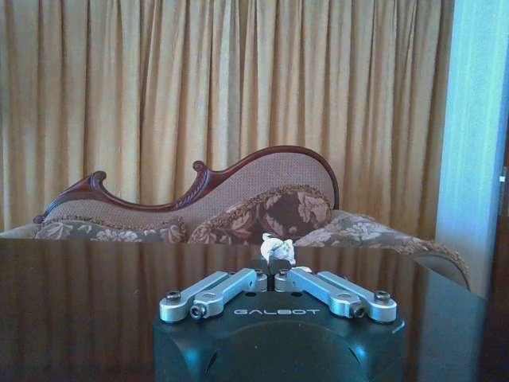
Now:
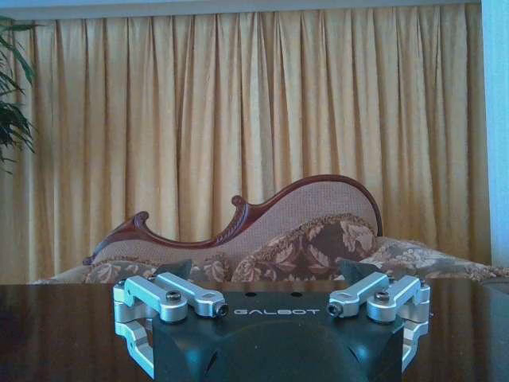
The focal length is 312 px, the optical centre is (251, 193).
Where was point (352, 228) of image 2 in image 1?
[309, 199]
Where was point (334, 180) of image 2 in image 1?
[297, 151]
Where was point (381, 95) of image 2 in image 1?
[352, 70]
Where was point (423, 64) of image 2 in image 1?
[396, 42]
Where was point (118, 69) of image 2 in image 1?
[76, 14]
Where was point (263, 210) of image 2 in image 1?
[224, 177]
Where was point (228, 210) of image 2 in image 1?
[190, 175]
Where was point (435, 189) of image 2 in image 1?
[394, 168]
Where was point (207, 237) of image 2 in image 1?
[168, 201]
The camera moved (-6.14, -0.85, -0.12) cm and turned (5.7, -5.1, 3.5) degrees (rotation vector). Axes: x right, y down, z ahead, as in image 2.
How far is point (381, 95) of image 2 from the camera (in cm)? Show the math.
In image 1: (352, 70)
Lens distortion: small
Corrected for the turn = (352, 70) rotated by (-5.7, 5.1, -3.5) degrees = (373, 95)
Disparity in x = 373 - 381 = -8 px, too small to triangulate
Depth ≈ 230.7 cm
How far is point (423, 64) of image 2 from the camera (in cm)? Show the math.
In image 1: (396, 42)
Lens distortion: small
Corrected for the turn = (396, 42) rotated by (-5.7, 5.1, -3.5) degrees = (415, 64)
Disparity in x = 415 - 423 = -8 px, too small to triangulate
Depth ≈ 229.9 cm
